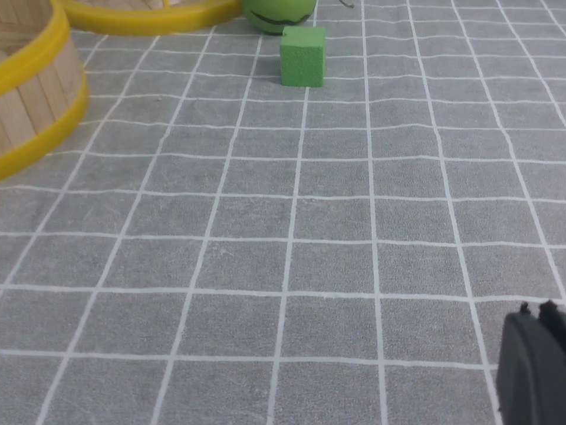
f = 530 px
What's the camera's distance to the spot at x=346, y=180?
0.352 m

distance from camera to the spot at x=228, y=90?
0.447 m

Can you see whether the spot at x=471, y=267 or the spot at x=63, y=221 is farther from the camera?
the spot at x=63, y=221

Determine whether the spot at x=451, y=348 or the spot at x=229, y=169 is closer to the camera.
the spot at x=451, y=348

What depth would a depth sensor at the camera report for the spot at x=42, y=203?
0.349 m

Please give distance of the spot at x=451, y=348 from the spot at x=471, y=267.
0.056 m

Estimate, in the real 3D scene, the distance from the spot at x=63, y=221 to the spot at x=42, y=203.
0.025 m

